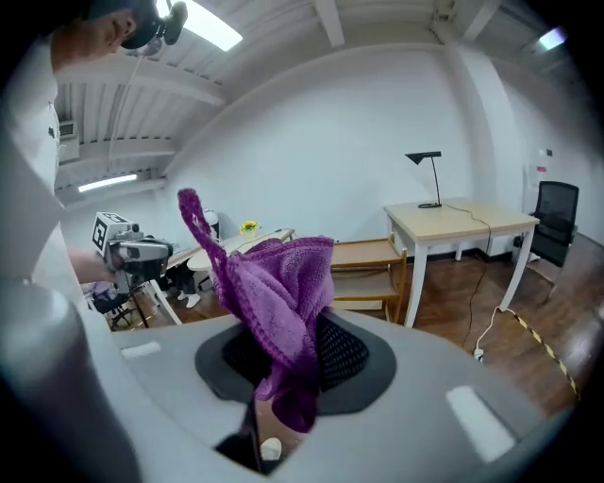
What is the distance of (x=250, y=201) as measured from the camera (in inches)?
77.76

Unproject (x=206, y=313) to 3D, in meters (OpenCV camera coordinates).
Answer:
(-1.193, 0.937, 1.456)

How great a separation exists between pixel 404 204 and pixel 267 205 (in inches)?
64.94

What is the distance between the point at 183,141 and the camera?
6.734ft

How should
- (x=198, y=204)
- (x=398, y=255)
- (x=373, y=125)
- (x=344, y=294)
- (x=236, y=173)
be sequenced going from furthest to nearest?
1. (x=236, y=173)
2. (x=373, y=125)
3. (x=344, y=294)
4. (x=398, y=255)
5. (x=198, y=204)

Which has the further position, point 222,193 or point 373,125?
point 222,193

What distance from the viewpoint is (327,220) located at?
167.8cm

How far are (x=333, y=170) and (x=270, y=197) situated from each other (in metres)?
0.882

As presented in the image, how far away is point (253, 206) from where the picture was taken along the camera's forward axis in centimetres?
198.4

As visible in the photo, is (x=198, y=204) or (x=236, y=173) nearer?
(x=198, y=204)

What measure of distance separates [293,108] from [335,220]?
1.418 metres

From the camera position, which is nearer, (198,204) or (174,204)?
(198,204)

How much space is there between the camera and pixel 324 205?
162.6 cm

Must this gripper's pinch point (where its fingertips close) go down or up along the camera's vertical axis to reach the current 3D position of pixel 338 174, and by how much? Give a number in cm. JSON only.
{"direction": "up", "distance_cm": 74.6}

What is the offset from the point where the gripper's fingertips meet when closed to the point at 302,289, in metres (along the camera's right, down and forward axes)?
(0.007, -0.021, -0.020)

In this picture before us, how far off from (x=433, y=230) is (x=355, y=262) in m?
0.429

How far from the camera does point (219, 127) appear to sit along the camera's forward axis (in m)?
1.683

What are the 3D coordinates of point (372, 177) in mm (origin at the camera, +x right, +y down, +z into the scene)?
(730, -632, 1325)

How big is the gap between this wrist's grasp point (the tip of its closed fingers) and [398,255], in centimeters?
65.7

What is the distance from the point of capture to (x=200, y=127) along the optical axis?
5.888 ft

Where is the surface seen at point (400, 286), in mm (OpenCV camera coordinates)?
(491, 238, 607)

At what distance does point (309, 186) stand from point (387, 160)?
0.891 meters

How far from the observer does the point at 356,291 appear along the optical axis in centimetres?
75.6

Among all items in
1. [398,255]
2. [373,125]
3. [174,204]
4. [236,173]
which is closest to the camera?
[398,255]

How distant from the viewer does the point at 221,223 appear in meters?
2.424

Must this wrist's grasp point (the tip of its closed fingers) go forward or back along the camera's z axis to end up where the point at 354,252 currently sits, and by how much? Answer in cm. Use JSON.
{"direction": "forward", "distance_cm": 62.9}

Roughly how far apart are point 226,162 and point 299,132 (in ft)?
4.084
